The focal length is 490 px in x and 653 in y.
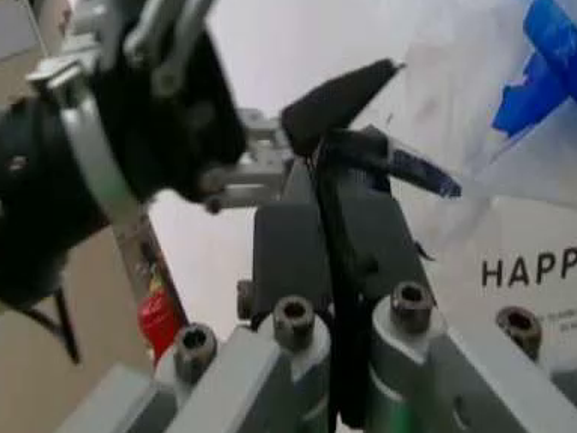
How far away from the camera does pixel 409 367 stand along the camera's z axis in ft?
0.295

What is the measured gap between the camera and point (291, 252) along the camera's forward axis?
11.1 cm

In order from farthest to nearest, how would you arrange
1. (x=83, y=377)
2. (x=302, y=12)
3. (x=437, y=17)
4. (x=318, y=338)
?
(x=83, y=377)
(x=302, y=12)
(x=437, y=17)
(x=318, y=338)

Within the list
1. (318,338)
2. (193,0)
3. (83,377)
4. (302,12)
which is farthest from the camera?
(83,377)

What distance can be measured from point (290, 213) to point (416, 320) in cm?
4.1

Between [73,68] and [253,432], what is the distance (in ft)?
0.486

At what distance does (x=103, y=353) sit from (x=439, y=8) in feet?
6.156

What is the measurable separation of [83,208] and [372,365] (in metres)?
0.141

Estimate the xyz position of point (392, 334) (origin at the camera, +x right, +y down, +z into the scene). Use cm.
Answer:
(1.9, 1.6, 9.3)

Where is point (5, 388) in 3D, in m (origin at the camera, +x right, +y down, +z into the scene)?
(-1.046, 0.475, 1.764)

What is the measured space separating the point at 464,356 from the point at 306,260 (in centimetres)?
4.0

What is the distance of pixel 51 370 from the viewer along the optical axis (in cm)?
186.6

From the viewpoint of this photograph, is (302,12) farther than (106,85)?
Yes

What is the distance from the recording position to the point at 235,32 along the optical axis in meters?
0.603

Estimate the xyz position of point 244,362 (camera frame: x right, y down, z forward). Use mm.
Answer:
(-7, 17, 77)

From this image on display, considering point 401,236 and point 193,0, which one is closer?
point 401,236

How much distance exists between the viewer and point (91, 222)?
0.661 feet

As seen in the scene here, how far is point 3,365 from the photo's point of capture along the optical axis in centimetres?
176.8

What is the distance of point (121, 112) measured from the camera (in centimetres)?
18.1

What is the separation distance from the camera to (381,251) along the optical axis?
11.2 centimetres

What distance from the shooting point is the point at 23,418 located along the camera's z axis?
1.787 m

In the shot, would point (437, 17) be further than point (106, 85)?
Yes

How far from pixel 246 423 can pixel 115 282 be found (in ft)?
6.974
